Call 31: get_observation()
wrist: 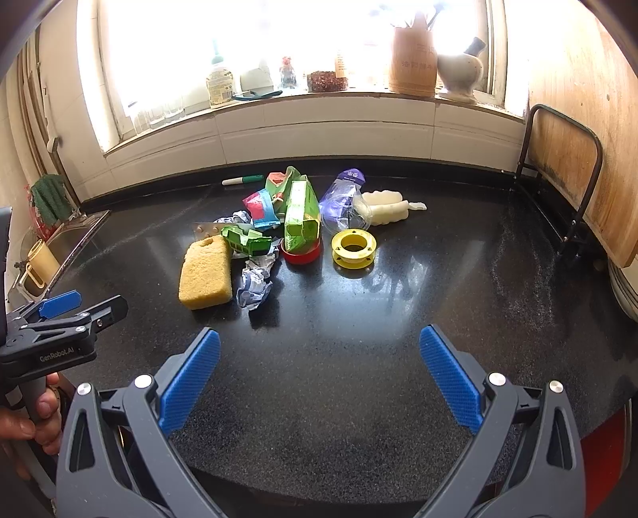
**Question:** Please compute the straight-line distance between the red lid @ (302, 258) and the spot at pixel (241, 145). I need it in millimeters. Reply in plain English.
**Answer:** roughly 331 mm

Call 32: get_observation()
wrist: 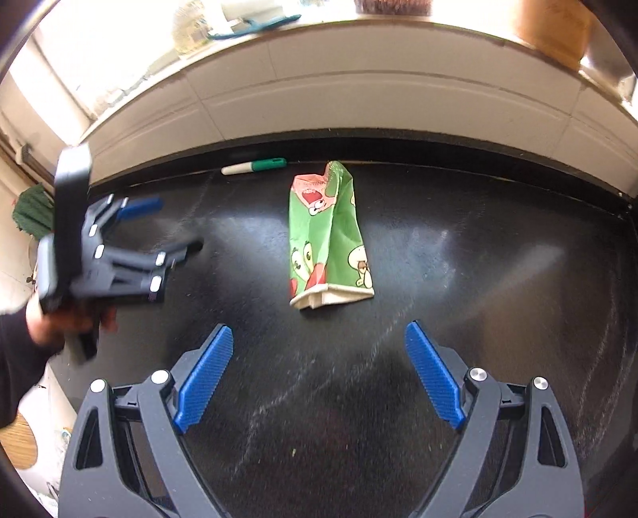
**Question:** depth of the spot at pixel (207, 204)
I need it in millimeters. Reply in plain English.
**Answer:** The spot at pixel (207, 204) sits about 311 mm away.

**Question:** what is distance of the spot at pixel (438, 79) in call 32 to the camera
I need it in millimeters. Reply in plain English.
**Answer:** 165 mm or so.

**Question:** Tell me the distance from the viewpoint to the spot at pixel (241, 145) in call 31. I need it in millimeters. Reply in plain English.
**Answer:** Maybe 470 mm.

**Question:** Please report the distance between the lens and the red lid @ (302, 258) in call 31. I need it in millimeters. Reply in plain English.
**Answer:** The camera is 305 mm from the red lid @ (302, 258) in call 31.

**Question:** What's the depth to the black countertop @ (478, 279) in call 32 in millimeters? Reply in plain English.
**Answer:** Looks like 197 mm.

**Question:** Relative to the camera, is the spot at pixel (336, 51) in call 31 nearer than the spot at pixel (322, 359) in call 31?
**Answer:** No

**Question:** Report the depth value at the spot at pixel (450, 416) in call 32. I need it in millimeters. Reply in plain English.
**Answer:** About 62 mm.

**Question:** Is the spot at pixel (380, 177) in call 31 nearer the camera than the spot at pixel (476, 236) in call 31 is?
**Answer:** No

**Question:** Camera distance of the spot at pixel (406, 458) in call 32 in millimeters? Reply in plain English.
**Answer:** Roughly 149 mm.

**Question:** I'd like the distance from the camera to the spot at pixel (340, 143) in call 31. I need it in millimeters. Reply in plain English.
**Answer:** 447 mm from the camera.

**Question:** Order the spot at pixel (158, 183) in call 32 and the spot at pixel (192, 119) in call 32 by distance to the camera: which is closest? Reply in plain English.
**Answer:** The closer one is the spot at pixel (192, 119) in call 32.

